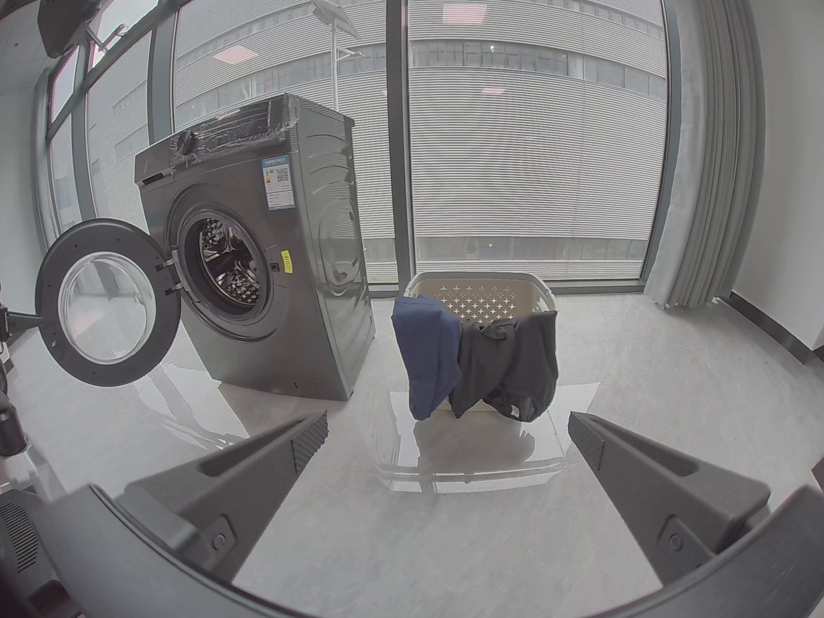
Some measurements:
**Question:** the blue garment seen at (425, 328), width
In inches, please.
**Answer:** 5.0 inches.

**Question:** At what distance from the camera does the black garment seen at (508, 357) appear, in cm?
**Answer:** 55.9 centimetres.

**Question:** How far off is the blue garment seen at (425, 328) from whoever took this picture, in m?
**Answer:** 0.556 metres.

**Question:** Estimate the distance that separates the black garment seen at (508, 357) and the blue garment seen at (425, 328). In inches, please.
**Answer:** 7.7 inches.

